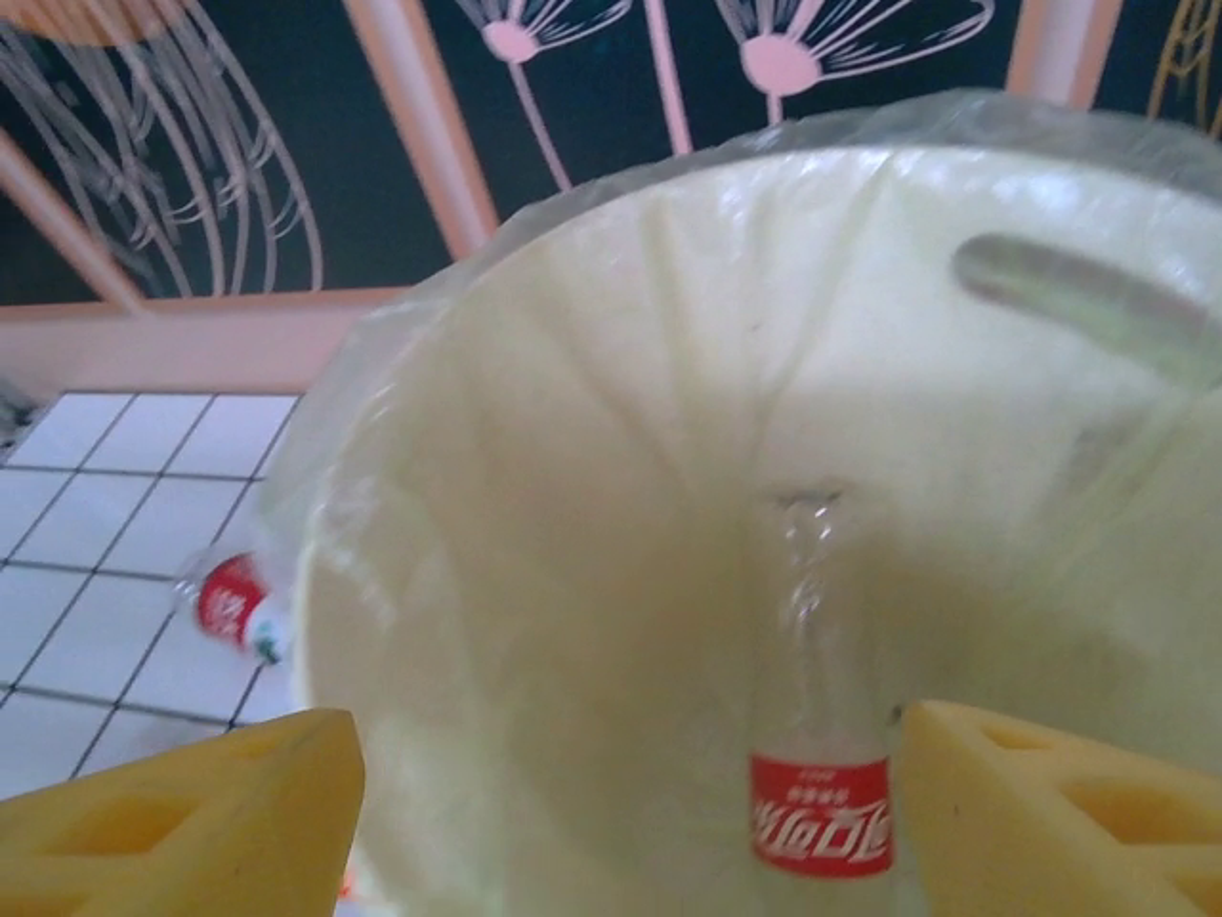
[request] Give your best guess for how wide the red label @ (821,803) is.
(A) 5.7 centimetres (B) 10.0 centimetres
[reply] A
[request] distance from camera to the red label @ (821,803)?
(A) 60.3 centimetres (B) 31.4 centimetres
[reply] B
